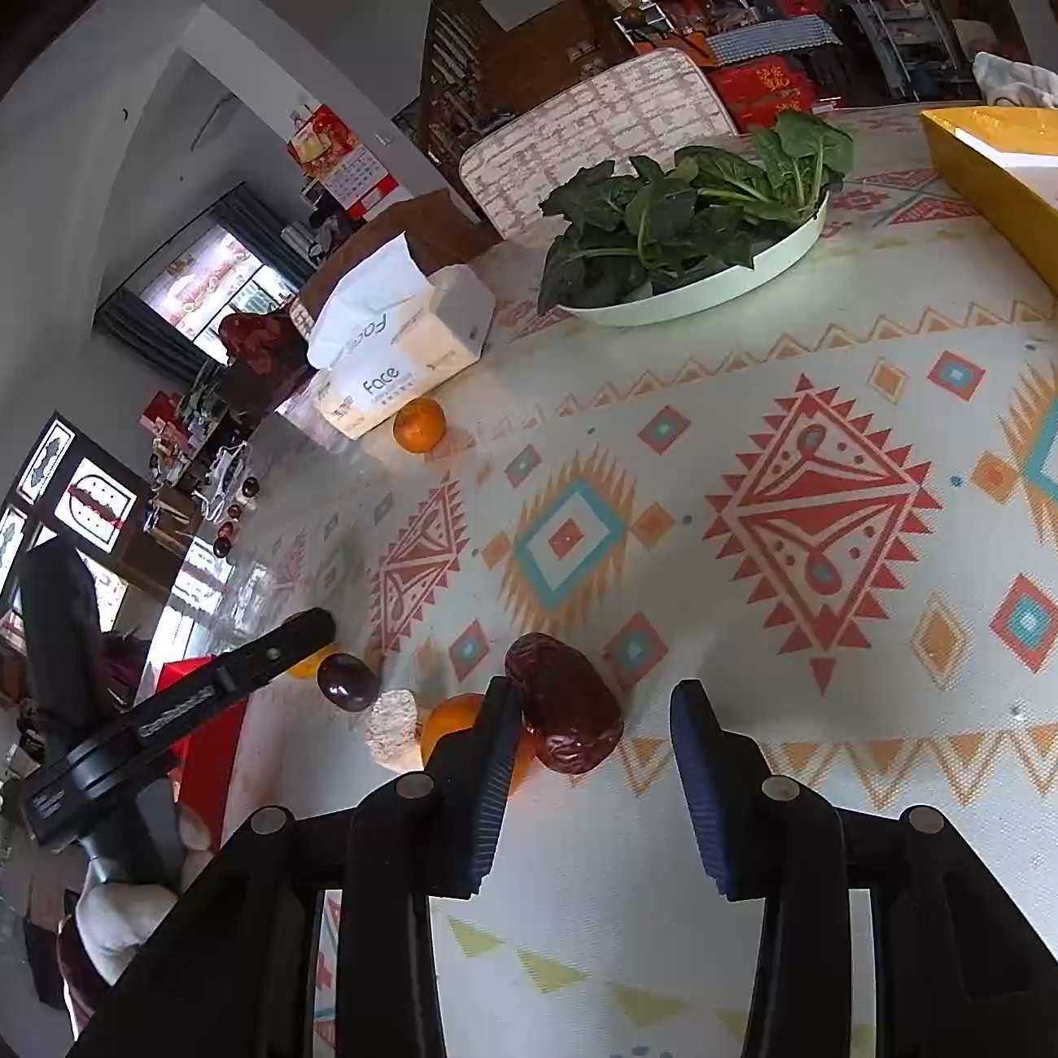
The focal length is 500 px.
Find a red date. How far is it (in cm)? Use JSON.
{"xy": [565, 701], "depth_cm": 12.8}
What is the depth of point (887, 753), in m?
0.10
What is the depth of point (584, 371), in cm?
24.0
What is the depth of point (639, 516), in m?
0.17
